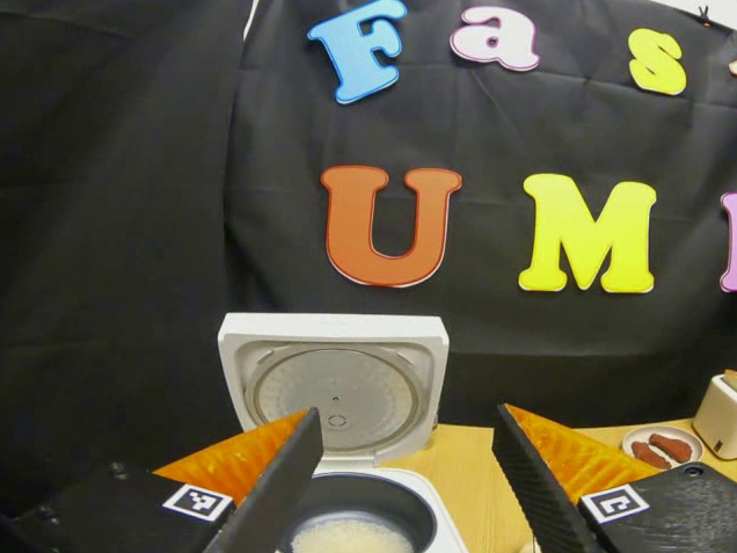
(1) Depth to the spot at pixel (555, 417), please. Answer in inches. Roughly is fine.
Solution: 30 inches
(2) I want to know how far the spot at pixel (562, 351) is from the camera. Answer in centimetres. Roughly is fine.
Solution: 75 centimetres
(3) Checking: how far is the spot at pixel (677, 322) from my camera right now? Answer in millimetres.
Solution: 646 millimetres
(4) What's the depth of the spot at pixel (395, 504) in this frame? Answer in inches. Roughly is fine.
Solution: 16 inches
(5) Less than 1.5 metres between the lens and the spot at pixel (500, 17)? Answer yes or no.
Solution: yes
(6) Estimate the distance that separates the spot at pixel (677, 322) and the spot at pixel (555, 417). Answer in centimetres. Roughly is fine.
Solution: 40 centimetres
